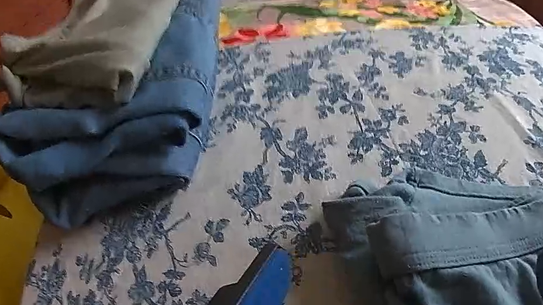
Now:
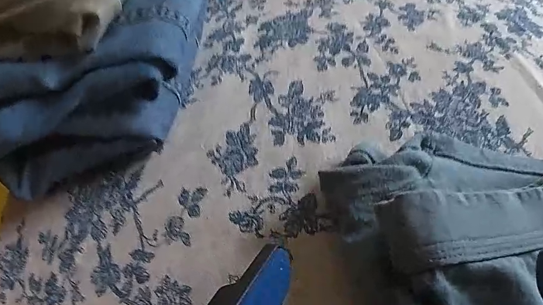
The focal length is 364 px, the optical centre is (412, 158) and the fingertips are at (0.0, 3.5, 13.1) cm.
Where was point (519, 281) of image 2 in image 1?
[485, 284]
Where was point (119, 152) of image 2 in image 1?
[150, 188]
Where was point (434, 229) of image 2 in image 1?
[411, 243]
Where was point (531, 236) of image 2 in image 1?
[496, 248]
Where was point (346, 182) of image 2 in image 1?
[344, 210]
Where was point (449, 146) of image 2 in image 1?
[431, 179]
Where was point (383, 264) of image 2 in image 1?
[376, 274]
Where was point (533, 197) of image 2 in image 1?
[499, 217]
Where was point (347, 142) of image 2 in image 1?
[346, 179]
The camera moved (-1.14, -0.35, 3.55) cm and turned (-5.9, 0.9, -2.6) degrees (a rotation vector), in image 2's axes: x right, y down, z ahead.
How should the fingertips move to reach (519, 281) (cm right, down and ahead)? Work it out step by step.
Match in image 1: (485, 284)
Lens distortion: large, but it has little effect on this depth
With the camera's turn undone = (485, 284) rotated by (5.9, -0.9, 2.6) degrees = (472, 246)
Disparity in x = 472 − 519 = -47 px
Pixels from centre = 472 − 412 = 60 px
Depth = (focal length × move right − pixels from centre × move ahead) / disparity = (364 × (-1.14) − 60 × 3.55) / (-47) = (-414.96 − 213) / (-47) = -627.96 / (-47) = 13.4 cm
Right of the camera ≈ 4.3 cm
Down from the camera ≈ 4.9 cm
From the fingertips = (right, down, depth) − fingertips = (4.3, 4.9, 13.4) − (0.0, 3.5, 13.1) = (4.3, 1.4, 0.3) cm
Between the fingers? maybe
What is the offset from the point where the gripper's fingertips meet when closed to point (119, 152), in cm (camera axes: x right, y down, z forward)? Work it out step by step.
Match in image 1: (150, 188)
Lens distortion: too large to triangulate
Depth ≈ 14.6 cm
Right of the camera ≈ -15.5 cm
Down from the camera ≈ -0.3 cm
From the fingertips = (right, down, depth) − fingertips = (-15.5, -0.3, 14.6) − (0.0, 3.5, 13.1) = (-15.5, -3.8, 1.5) cm
Between the fingers? no
